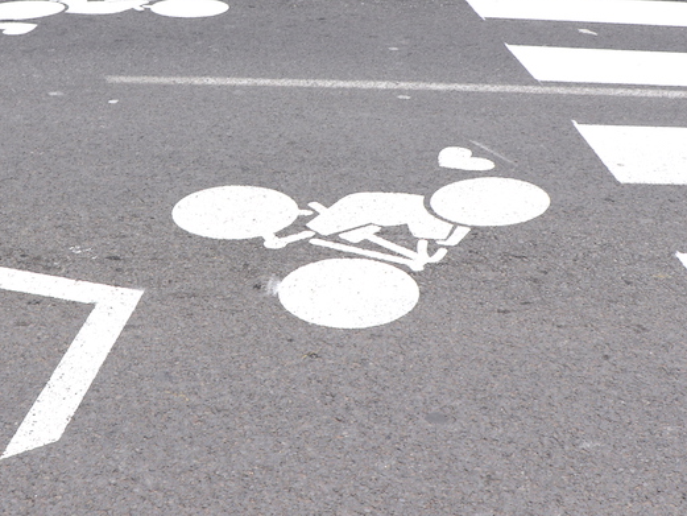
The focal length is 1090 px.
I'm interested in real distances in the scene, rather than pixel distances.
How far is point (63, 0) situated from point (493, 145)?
341 centimetres

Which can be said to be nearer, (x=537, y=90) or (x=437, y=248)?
(x=437, y=248)

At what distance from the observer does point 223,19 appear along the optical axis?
6.85 meters

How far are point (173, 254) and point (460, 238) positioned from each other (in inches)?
43.2

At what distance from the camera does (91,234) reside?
160 inches

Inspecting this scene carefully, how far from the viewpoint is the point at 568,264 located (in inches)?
161

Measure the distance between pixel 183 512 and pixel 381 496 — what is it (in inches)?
19.8

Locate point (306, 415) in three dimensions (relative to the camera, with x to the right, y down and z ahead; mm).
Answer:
(-107, 440, 3115)

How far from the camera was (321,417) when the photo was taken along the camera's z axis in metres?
3.11

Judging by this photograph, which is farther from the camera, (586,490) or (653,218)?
(653,218)

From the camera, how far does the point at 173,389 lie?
3175mm

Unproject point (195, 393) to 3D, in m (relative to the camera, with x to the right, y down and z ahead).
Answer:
(-0.43, 0.39, 3.16)

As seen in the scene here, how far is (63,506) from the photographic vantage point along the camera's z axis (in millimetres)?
2694

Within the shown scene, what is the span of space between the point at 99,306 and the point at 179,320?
28cm

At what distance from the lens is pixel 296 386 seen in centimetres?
324

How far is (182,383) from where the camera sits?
3208 millimetres

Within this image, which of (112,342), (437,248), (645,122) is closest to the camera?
(112,342)

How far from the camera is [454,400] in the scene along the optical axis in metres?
3.25

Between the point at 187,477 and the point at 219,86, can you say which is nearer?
the point at 187,477

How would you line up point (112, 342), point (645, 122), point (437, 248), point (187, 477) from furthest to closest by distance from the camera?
point (645, 122) → point (437, 248) → point (112, 342) → point (187, 477)

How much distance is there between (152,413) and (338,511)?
0.63m

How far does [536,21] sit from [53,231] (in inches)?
165

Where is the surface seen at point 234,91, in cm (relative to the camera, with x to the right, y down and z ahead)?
(-57, -86, 561)
